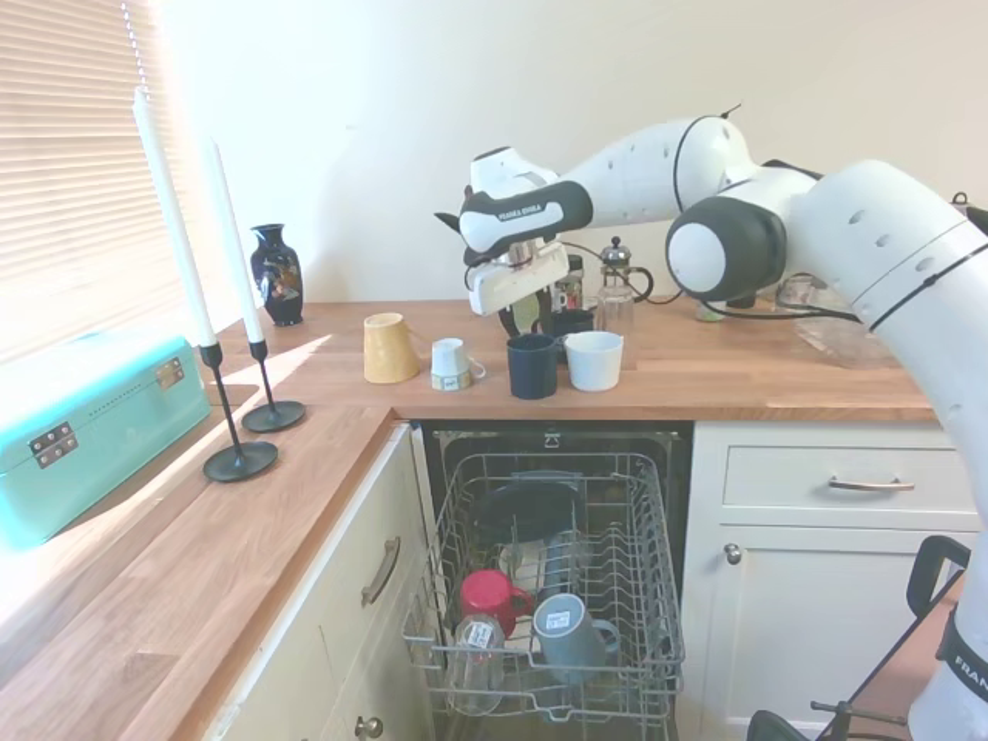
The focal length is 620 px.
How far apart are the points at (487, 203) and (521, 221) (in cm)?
6.9
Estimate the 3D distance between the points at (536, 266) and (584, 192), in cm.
34.8
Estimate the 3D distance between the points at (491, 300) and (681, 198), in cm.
44.2
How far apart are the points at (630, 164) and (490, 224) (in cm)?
23.3
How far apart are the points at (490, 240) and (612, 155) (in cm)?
21.9
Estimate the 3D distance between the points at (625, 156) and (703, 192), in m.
0.109
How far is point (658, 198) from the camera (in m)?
0.694
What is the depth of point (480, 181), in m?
0.978
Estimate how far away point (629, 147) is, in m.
0.719
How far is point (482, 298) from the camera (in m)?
1.050
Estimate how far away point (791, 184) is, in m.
0.621
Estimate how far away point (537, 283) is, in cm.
110.5
